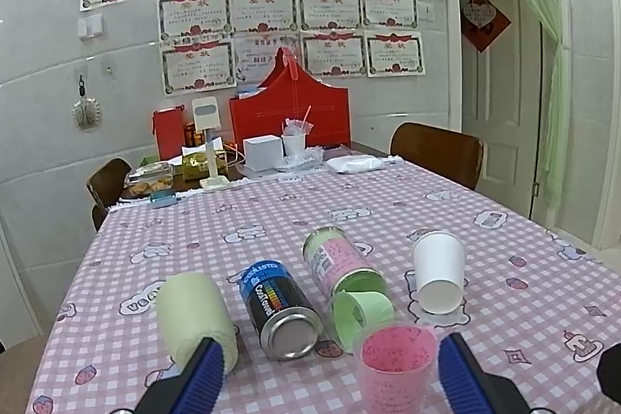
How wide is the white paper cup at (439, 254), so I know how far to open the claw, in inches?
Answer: Around 2.2 inches.
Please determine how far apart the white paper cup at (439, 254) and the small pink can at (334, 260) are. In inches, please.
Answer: Around 4.9 inches.
